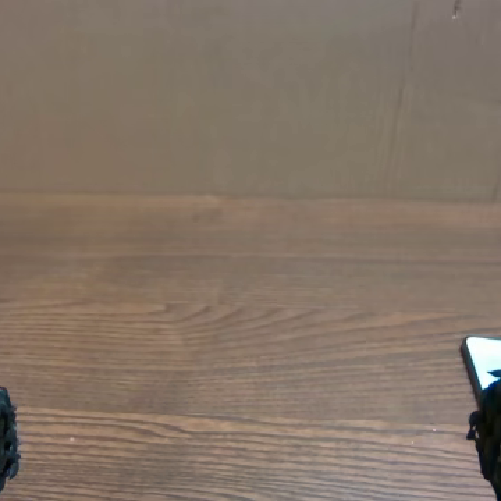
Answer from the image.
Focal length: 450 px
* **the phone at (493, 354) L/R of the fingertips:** Right.
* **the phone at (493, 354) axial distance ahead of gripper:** 8 inches.
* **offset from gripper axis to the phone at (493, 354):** 8 inches right and 6 inches down.
